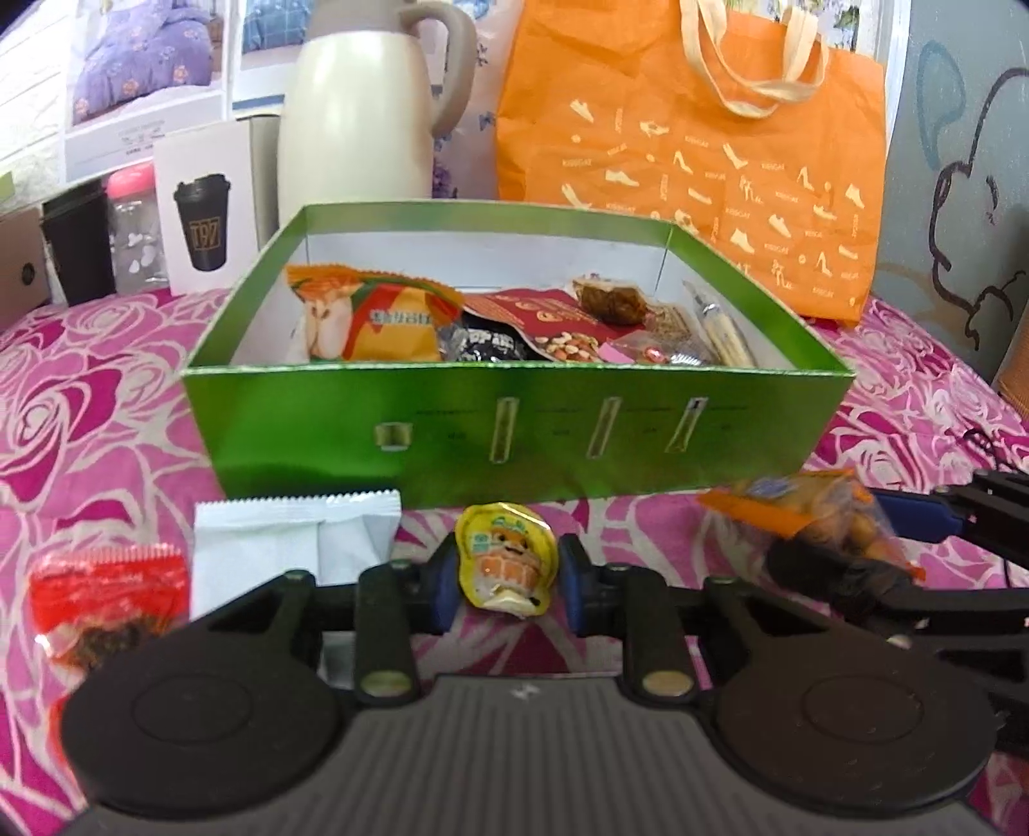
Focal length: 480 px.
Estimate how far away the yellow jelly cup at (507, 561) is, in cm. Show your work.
True span ≈ 3.5 cm
Edge pixels: (503, 502), (512, 615)
Span in pixels = √((512 - 503)² + (615 - 502)²) = 113 px
Distance = focal length · true span / span in pixels = 480 · 3.5 / 113 = 14.9 cm
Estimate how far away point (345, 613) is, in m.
0.089
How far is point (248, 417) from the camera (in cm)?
13.8
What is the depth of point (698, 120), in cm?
34.1
